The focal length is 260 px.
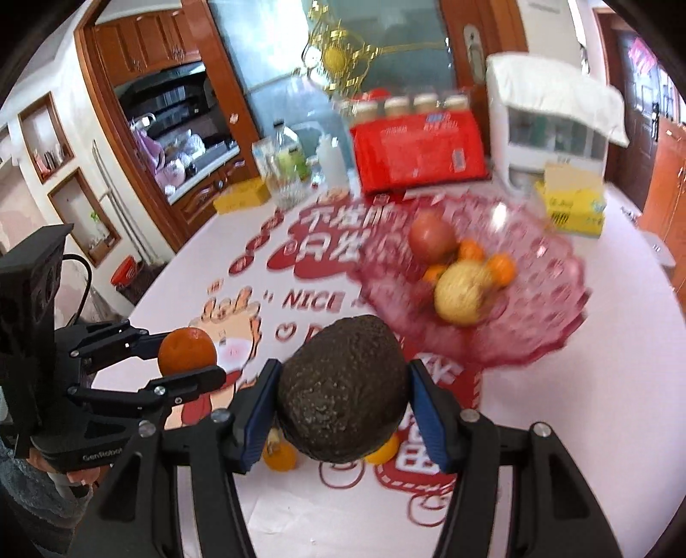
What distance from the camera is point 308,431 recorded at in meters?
0.087

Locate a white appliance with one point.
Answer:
[553,128]

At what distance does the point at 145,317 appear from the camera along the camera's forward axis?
0.468 metres

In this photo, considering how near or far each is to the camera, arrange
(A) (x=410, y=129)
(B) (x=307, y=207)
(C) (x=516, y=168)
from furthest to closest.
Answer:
1. (B) (x=307, y=207)
2. (A) (x=410, y=129)
3. (C) (x=516, y=168)

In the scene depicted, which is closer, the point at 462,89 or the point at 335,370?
the point at 335,370

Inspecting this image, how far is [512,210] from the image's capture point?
0.304 m

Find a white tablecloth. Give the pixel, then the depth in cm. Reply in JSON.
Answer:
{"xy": [299, 506], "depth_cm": 19.0}

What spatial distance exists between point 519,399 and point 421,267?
0.673 ft

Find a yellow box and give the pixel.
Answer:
[573, 206]

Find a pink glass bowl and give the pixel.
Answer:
[535, 309]

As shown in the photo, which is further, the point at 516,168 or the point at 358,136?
the point at 358,136

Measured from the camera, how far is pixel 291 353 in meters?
0.319

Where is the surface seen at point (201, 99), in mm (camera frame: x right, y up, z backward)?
(-1286, 1771, -1605)

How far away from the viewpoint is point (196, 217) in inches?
54.16

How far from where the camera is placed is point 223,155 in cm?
154.5

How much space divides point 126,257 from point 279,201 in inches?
48.94

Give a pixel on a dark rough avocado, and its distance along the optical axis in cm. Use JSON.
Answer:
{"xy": [343, 388], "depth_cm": 9.1}

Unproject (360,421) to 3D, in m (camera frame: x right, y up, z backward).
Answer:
(0.006, -0.046, -0.087)

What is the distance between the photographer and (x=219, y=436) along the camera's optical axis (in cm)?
6.4

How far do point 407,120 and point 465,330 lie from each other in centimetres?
41.9

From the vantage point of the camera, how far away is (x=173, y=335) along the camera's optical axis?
0.148 meters

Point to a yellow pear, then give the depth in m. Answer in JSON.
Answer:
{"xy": [458, 292], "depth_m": 0.240}

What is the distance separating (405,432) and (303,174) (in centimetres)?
65.6
